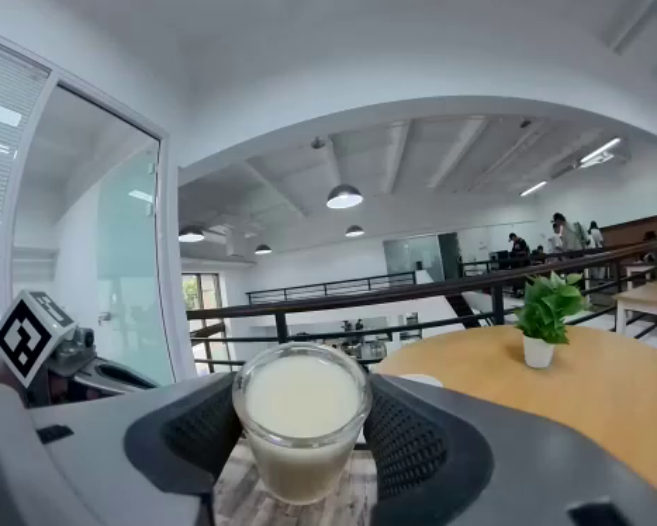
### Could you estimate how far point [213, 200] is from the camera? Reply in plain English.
Looks like 4.6 m.

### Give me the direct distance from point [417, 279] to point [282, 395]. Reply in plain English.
Estimated: 6.5 m.

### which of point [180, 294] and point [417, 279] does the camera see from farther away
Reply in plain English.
Probably point [417, 279].

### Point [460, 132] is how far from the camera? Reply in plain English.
That's 3.7 m.

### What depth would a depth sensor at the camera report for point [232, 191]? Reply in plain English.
Approximately 4.5 m.

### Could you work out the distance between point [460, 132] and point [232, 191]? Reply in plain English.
Looks like 5.1 m.

